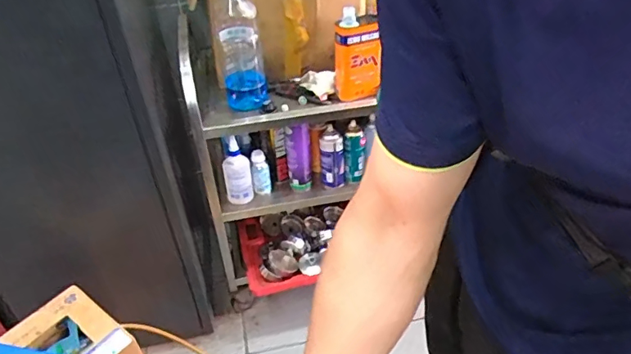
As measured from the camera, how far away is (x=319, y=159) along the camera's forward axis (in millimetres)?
1448

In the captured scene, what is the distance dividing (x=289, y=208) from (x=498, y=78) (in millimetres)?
1192

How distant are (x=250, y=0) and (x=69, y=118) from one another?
0.504 meters

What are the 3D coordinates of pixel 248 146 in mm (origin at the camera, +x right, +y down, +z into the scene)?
(-193, -87, 1435)

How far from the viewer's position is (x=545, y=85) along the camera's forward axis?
0.267 metres

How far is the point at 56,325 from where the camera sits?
1.145 metres

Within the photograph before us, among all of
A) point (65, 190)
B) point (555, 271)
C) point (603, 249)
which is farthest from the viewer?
point (65, 190)

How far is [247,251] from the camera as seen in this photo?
5.375 ft

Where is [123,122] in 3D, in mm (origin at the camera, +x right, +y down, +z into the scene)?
(-495, -141, 1289)

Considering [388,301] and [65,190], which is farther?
[65,190]

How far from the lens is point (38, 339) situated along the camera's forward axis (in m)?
1.120

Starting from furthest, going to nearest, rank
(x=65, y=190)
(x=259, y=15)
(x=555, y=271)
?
(x=65, y=190) → (x=259, y=15) → (x=555, y=271)

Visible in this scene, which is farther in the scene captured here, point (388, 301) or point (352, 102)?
point (352, 102)

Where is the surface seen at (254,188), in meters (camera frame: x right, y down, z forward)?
(-0.170, 0.032, 1.401)

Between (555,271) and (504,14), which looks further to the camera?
(555,271)

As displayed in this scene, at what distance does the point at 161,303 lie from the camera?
1645mm

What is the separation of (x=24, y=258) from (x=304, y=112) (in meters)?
0.854

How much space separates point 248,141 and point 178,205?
37.8 centimetres

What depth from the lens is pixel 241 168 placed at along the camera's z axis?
136.4 cm

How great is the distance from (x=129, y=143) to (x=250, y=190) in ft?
1.147

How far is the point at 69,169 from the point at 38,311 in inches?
14.19

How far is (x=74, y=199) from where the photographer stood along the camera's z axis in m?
1.356

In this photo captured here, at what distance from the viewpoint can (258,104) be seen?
1275 millimetres
